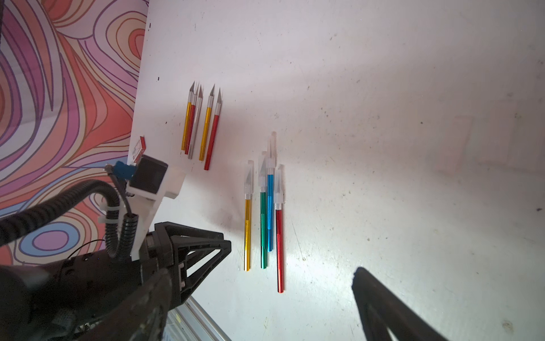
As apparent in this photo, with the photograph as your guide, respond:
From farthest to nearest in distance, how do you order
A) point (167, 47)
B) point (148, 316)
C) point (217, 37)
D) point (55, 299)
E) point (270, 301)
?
point (167, 47)
point (217, 37)
point (270, 301)
point (55, 299)
point (148, 316)

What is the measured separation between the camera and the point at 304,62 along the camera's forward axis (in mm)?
243

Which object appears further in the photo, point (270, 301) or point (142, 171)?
point (270, 301)

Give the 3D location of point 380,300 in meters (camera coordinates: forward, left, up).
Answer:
(0.078, -0.048, -0.049)

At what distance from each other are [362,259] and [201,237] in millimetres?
180

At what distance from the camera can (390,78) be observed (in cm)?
18.4

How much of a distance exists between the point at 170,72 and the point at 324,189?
46.1cm

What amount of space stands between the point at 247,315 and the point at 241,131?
0.25 meters

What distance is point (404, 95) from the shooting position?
0.18 m

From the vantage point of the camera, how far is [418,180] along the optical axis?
0.545 ft

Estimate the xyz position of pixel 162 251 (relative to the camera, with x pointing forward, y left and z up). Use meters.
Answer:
(0.189, 0.100, -0.075)

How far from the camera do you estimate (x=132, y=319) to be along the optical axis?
0.06 metres

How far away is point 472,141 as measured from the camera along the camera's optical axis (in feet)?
0.48

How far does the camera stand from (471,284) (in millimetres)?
143

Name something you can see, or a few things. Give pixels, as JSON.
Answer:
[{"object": "small red box", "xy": [139, 149]}]

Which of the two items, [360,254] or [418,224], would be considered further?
[360,254]

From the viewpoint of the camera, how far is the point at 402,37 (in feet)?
0.59

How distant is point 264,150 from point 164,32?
0.48 meters
